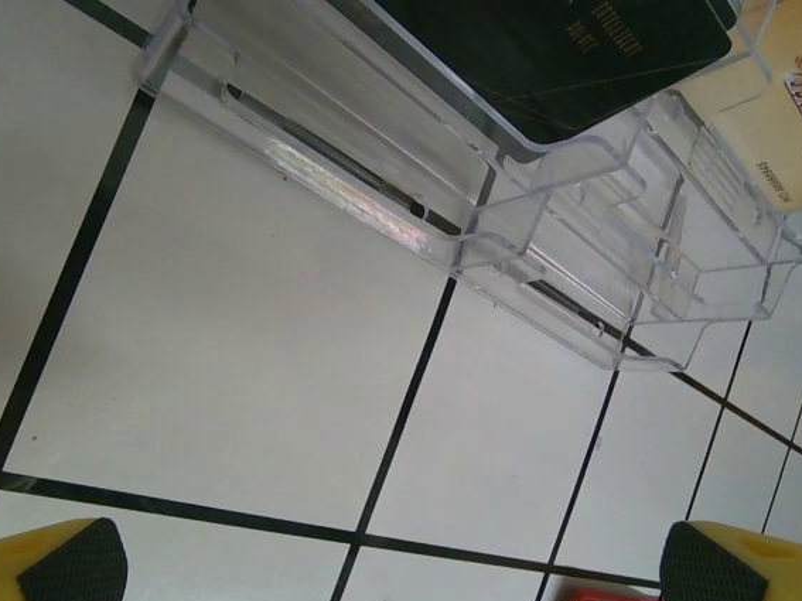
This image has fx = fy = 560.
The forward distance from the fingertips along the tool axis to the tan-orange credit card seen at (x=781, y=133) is 10.0 centimeters.
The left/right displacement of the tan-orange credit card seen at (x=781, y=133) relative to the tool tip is 11.1 centimeters right.
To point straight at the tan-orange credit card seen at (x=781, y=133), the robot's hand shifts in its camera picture up.
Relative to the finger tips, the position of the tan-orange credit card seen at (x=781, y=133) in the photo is higher.
